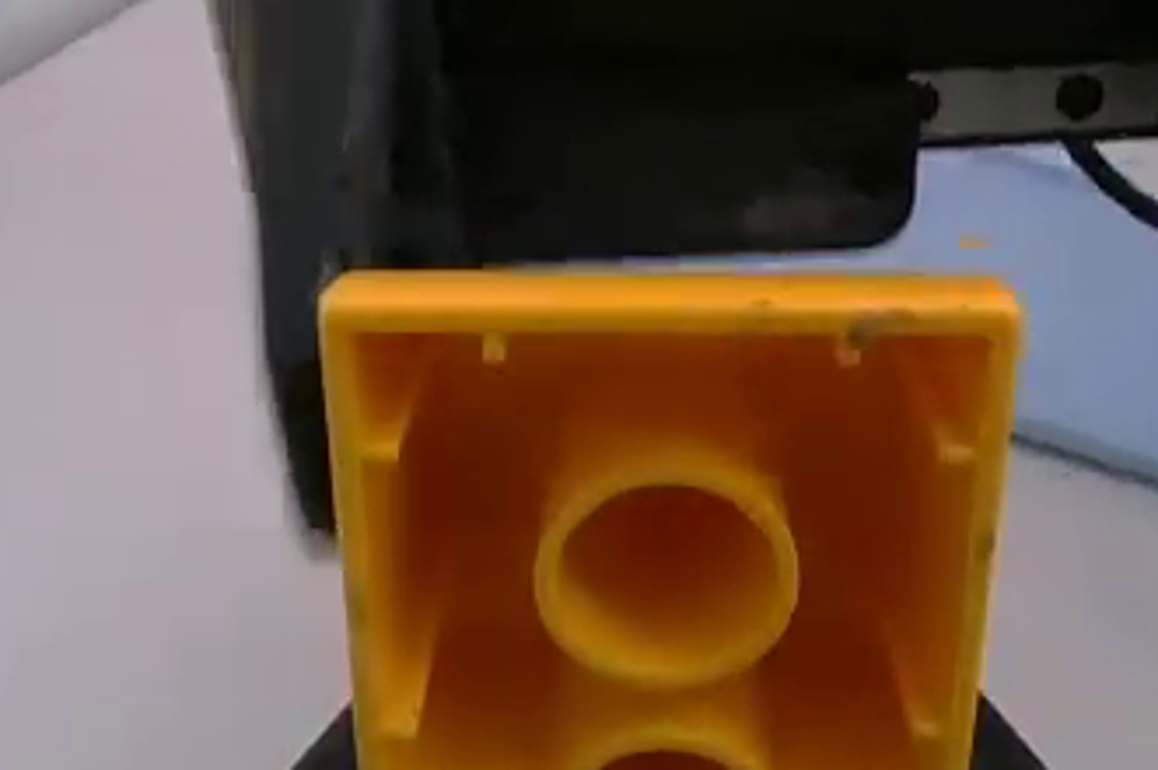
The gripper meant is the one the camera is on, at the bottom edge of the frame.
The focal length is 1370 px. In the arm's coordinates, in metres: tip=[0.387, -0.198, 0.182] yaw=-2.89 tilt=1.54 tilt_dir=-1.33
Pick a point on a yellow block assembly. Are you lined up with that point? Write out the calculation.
Yellow block assembly: pixel (666, 519)
Where the gripper would land if lowered straight down: below the picture
Offset right in the picture ≈ -0.004 m
Offset up in the picture ≈ -0.008 m (as if seen from straight overhead; perspective puts the point's pixel above the landing spot)
Picture right, in the arm's axes = (cos(yaw), sin(yaw)) = (cos(-2.89), sin(-2.89)) = (-0.969, -0.249)
Picture up, in the arm's axes = (-sin(yaw), cos(yaw)) = (0.249, -0.969)
Move = offset right * picture right + offset up * picture up = -0.004 * (-0.969, -0.249) + (-0.008) * (0.249, -0.969) = (0.002, 0.009) m
Goal = tip + move = (0.387, -0.198) + (0.002, 0.009) = (0.389, -0.189) m
Distance to move = sqrt(0.002^2 + 0.009^2) = 0.009 m
Lined up (within 0.02 m)? 0.009 < 0.02, so yes
